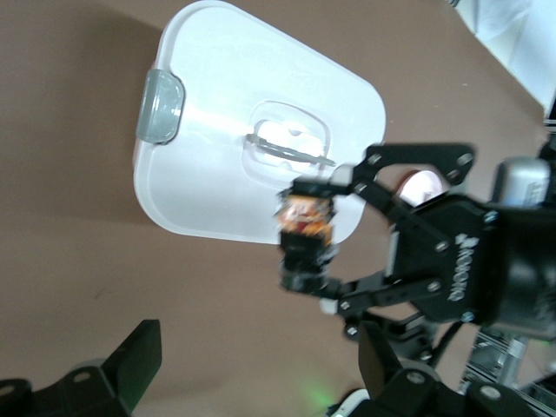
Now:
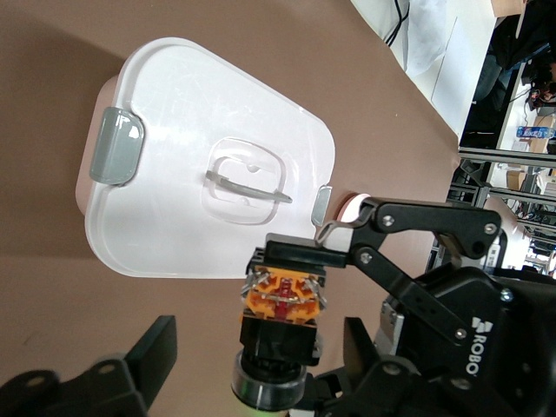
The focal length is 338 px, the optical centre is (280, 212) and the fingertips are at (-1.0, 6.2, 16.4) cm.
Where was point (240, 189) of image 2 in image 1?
[280, 151]
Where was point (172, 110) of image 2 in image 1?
[210, 71]
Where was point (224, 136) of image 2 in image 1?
[264, 98]
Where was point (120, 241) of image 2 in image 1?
[165, 199]
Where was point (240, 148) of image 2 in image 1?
[280, 110]
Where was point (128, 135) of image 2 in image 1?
[168, 96]
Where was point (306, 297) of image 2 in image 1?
[316, 216]
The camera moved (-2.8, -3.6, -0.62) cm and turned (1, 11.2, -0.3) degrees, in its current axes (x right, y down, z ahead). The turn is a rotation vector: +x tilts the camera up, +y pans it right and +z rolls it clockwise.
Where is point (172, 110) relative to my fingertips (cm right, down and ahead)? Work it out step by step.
Match in image 1: (210, 71)
Lens distortion: small
Corrected for the turn = (210, 71) rotated by (-1, -11.2, 0.3) degrees = (139, 69)
Shift in y = 69 - 110 = -41 px
Pixels from centre = 69 - 212 = -143 px
Depth = (focal length · move down - pixels from centre · move ahead) / shift = (338 · (-3.6) - (-143) · (-0.62)) / (-41) = (-1216.8 - 88.66) / (-41) = -1305.46 / (-41) = 31.8 cm
Right of the camera = (x - centre x) · depth / focal length = (172 - 280) · 31.8 / 338 = -10.2 cm
Down from the camera = (y - centre y) · depth / focal length = (110 - 212) · 31.8 / 338 = -9.6 cm
From the fingertips = (right, down, depth) - fingertips = (-10.2, -9.6, 31.8) - (-1.0, 6.2, 16.4) = (-9.2, -15.8, 15.4) cm
Between the fingers? no
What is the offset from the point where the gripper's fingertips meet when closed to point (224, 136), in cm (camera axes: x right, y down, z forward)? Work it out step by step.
Match in image 1: (264, 98)
Lens distortion: small
Corrected for the turn = (264, 98) rotated by (-1, -11.2, 0.3) degrees = (197, 101)
Shift in y = 101 - 136 = -35 px
Pixels from centre = 101 - 212 = -111 px
Depth = (focal length · move down - pixels from centre · move ahead) / shift = (338 · (-3.6) - (-111) · (-0.62)) / (-35) = (-1216.8 - 68.82) / (-35) = -1285.62 / (-35) = 36.7 cm
Right of the camera = (x - centre x) · depth / focal length = (224 - 280) · 36.7 / 338 = -6.1 cm
Down from the camera = (y - centre y) · depth / focal length = (136 - 212) · 36.7 / 338 = -8.3 cm
From the fingertips = (right, down, depth) - fingertips = (-6.1, -8.3, 36.7) - (-1.0, 6.2, 16.4) = (-5.1, -14.5, 20.3) cm
Between the fingers? no
